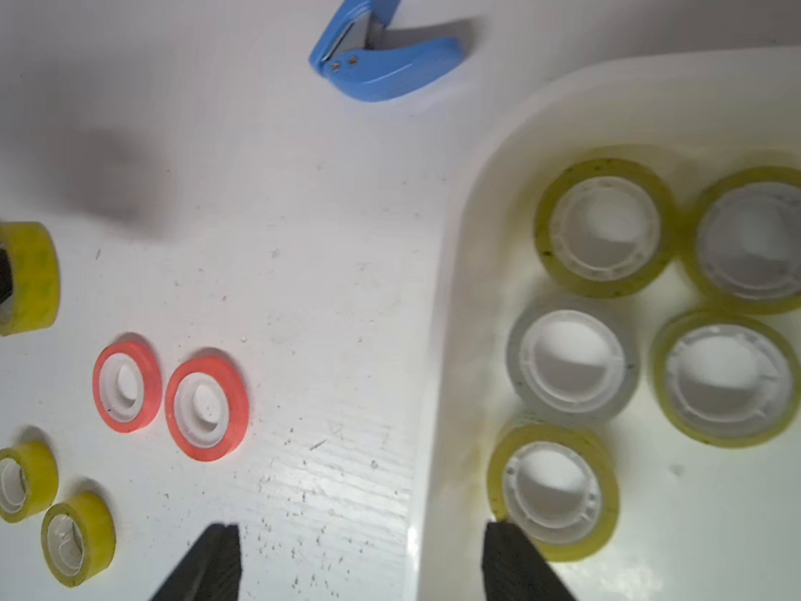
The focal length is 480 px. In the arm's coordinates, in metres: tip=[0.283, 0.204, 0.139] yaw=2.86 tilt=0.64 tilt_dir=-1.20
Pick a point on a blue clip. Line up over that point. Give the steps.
Blue clip: pixel (376, 76)
Going straight down, the gripper lands at: (439, 449)
Offset right in the picture ≈ -0.038 m
Offset up in the picture ≈ 0.134 m
Picture right, in the arm's axes = (cos(yaw), sin(yaw)) = (cos(2.86), sin(2.86)) = (-0.961, 0.278)
Picture up, in the arm's axes = (-sin(yaw), cos(yaw)) = (-0.278, -0.961)
Move = offset right × picture right + offset up × picture up = -0.038 × (-0.961, 0.278) + 0.134 × (-0.278, -0.961) = (-0.001, -0.139) m
Goal = tip + move = (0.283, 0.204) + (-0.001, -0.139) = (0.282, 0.065) m
Length of the move = √((-0.001)² + (-0.139)²) = 0.139 m
Lined up already (within 0.02 m)? 0.139 ≥ 0.02, so no
